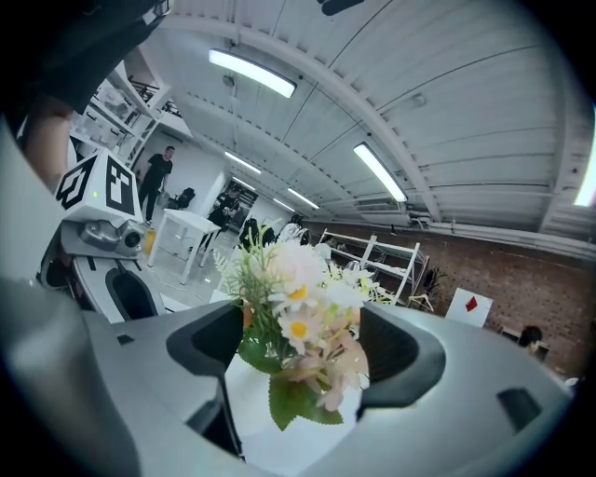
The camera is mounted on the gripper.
Input: distance from camera to the point at (362, 199)? Answer in feet.
Output: Approximately 10.6ft.
Input: How far away from the viewer does the point at (256, 200) sit? Answer in feet.
Output: Approximately 15.6ft.
Input: Camera-to-point at (349, 115) range? Answer in feet.
Output: Approximately 4.7ft.
Input: Let me know whether the point at (359, 197) is farther from the camera than 20ft. (yes/no)
Output: No.
Input: How far is the point at (232, 138) from where the picture was taken? Answer in feet.
Output: Approximately 10.5ft.
Input: Okay, the point at (402, 196) versus the point at (334, 164): which one's closer to the camera?
Output: The point at (402, 196).
